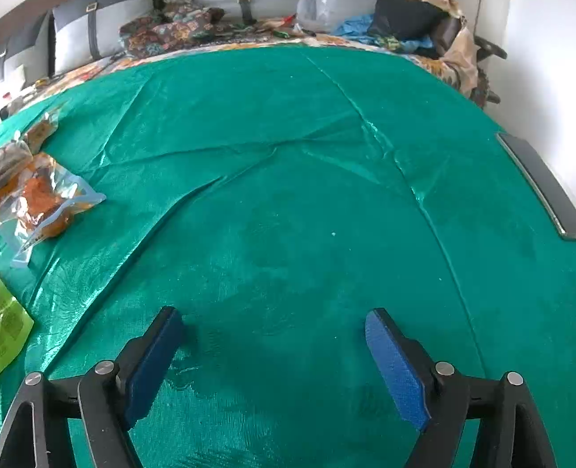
Is the surface at column 336, row 61 less than 94 cm out from the lens? Reply YES or NO.
YES

Please report how much more distance separates the camera from the surface at column 141, row 118 than from the surface at column 72, row 315. In centimeters, please. Reply in plain English.
The surface at column 141, row 118 is farther from the camera than the surface at column 72, row 315 by 13.5 cm.

Camera distance of the surface at column 247, row 46, in centimeters? Reply in plain English.
Looking through the camera, the surface at column 247, row 46 is about 70.4 cm away.

how far the surface at column 401, row 429 from the surface at column 336, row 61
In centimeters, please. Reply in plain English.
The direct distance between the surface at column 401, row 429 and the surface at column 336, row 61 works out to 46.7 cm.

Looking at this photo, what's the depth of the surface at column 399, row 431, in centimeters? Reply in plain English.
Looking through the camera, the surface at column 399, row 431 is about 8.7 cm away.

is the surface at column 401, row 429 nearer to camera compared to the surface at column 432, row 30
Reply YES or NO.
YES

